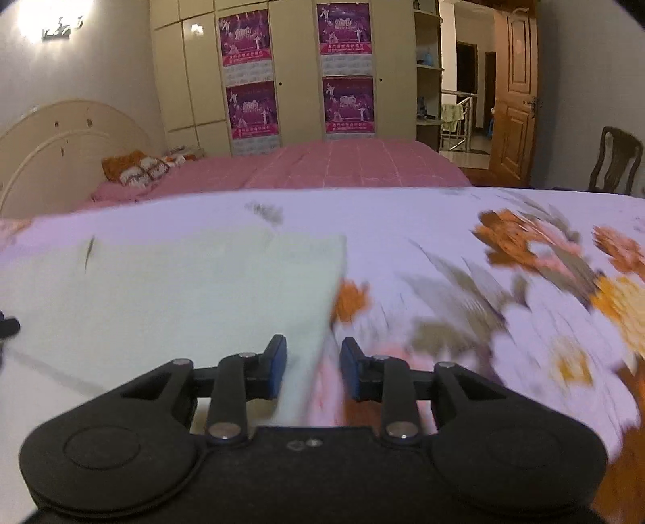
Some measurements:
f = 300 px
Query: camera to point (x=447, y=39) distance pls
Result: 3.52 meters
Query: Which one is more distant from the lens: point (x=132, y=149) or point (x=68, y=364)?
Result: Point (x=132, y=149)
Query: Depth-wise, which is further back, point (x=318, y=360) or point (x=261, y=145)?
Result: Point (x=261, y=145)
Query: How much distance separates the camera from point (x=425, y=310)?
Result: 0.19 meters
